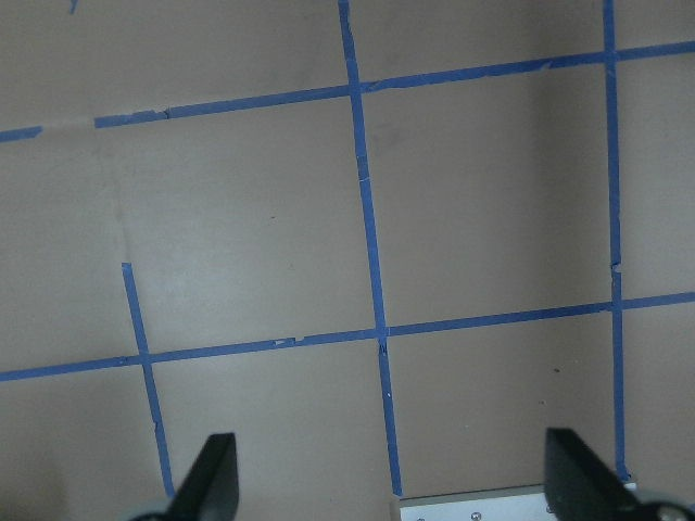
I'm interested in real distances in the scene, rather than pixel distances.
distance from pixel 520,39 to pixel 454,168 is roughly 13.0 cm
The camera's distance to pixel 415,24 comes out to 45.9 cm.
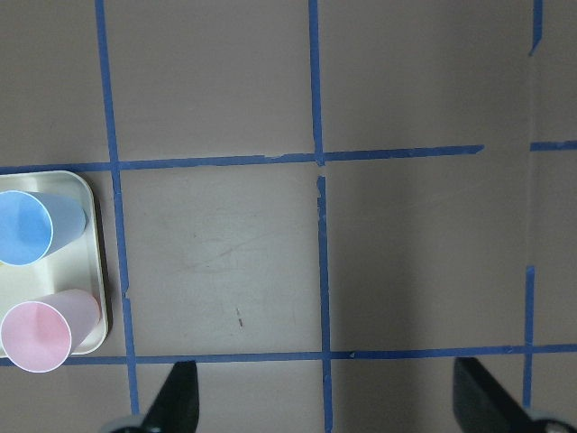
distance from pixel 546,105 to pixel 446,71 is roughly 11.8 cm
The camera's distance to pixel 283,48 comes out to 46.5 cm.
